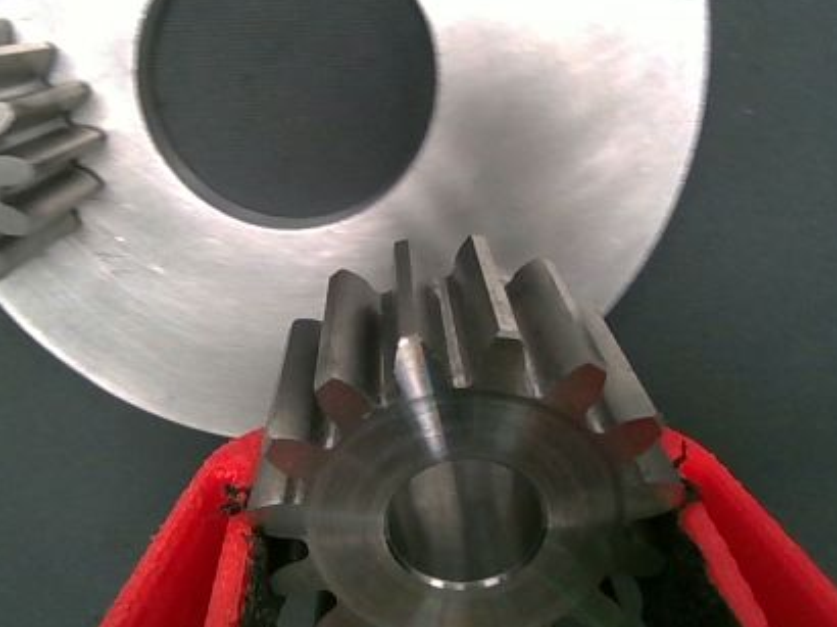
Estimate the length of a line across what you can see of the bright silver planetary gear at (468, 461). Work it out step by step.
Physical span: about 4.0 cm
Edges: (270, 412), (666, 511)
Apparent span = sqrt((666 - 270)^2 + (511 - 412)^2) = 408 px
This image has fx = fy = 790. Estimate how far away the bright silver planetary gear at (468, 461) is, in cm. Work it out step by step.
Depth = focal length * physical span / apparent span = 790 * 4.0 / 408 = 7.7 cm
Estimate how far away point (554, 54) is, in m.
0.124
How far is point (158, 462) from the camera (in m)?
0.158
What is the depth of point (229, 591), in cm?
7.0
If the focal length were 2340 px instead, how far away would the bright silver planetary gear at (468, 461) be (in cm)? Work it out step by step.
Depth = focal length * physical span / apparent span = 2340 * 4.0 / 408 = 22.9 cm
